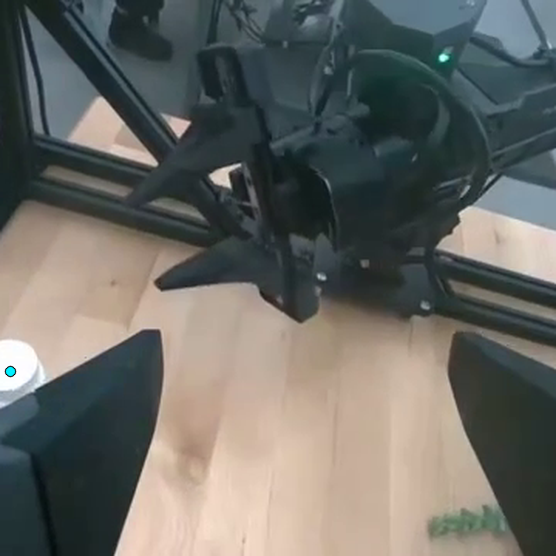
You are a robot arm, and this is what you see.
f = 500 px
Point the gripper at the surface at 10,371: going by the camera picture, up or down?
down
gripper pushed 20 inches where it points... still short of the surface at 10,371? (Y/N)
N
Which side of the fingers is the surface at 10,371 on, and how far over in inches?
left 6.6
